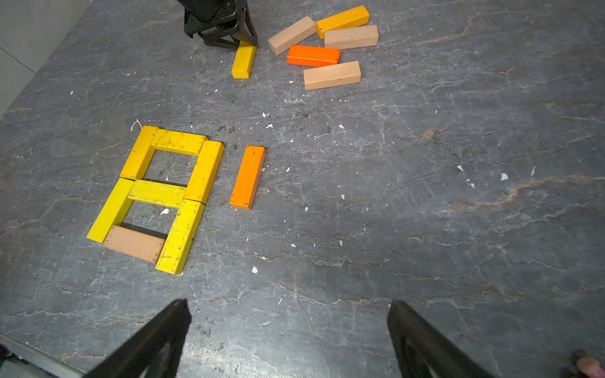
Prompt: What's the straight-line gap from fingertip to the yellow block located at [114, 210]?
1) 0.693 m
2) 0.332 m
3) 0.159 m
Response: 2) 0.332 m

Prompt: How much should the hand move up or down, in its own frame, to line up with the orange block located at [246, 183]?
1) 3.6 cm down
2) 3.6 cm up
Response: 1) 3.6 cm down

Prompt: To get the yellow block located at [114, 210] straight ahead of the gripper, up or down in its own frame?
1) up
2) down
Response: 2) down

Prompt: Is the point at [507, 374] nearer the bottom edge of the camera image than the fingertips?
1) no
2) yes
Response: 2) yes

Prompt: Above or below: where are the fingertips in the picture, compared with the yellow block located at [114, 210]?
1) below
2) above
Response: 1) below

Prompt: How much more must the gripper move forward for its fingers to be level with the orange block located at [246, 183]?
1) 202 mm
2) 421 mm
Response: 1) 202 mm

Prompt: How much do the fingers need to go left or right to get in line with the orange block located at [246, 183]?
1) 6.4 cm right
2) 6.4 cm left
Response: 2) 6.4 cm left

